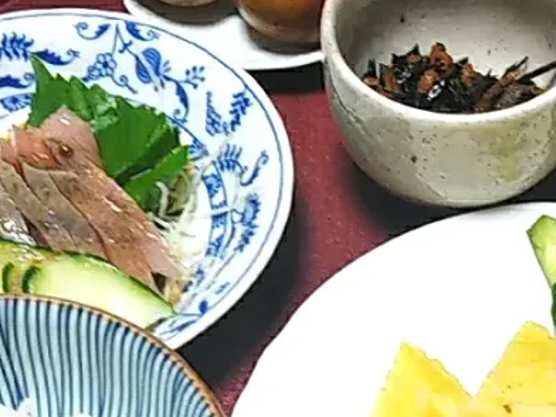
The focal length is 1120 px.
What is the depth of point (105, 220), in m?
0.346
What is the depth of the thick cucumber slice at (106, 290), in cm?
33.1
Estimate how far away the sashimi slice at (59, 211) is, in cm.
34.8
